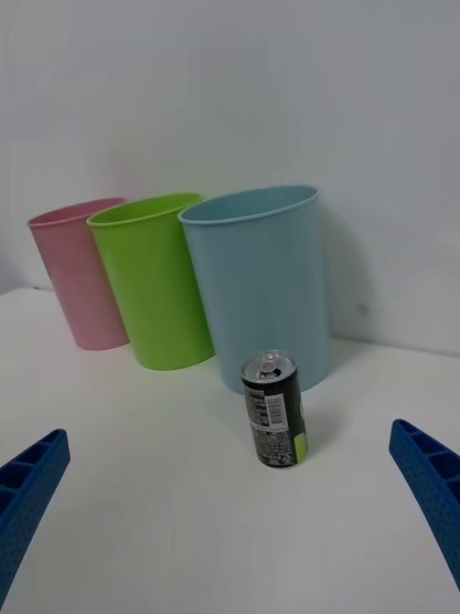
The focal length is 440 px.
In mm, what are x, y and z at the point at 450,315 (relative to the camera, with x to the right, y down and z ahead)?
(263, 10, 517)

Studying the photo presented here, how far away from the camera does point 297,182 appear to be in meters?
0.563

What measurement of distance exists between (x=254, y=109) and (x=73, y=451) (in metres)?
0.473

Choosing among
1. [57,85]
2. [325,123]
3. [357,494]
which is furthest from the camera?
[57,85]

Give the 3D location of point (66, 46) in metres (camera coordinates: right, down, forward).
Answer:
(-0.264, -0.421, 0.699)

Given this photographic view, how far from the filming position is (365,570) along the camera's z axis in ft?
1.018

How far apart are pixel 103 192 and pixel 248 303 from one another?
0.457 meters

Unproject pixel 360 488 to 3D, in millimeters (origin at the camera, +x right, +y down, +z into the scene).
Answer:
(114, 160, 378)

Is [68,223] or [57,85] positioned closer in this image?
[68,223]

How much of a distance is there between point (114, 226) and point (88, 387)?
238mm

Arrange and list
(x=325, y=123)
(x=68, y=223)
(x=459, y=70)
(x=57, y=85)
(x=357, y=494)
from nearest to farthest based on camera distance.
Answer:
(x=357, y=494) → (x=459, y=70) → (x=325, y=123) → (x=68, y=223) → (x=57, y=85)

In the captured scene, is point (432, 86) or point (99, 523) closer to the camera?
point (99, 523)

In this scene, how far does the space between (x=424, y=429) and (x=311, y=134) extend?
358 mm

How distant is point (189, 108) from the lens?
61.3 centimetres

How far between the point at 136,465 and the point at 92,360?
28.3 centimetres

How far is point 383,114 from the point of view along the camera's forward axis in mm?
472

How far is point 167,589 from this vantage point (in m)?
0.323

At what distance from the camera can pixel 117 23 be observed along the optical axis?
0.626 metres

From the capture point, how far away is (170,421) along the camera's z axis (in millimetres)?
515

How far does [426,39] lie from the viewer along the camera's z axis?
1.391 ft

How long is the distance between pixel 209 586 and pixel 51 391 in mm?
406

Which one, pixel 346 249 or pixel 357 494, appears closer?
pixel 357 494

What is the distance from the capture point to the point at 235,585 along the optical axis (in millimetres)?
317
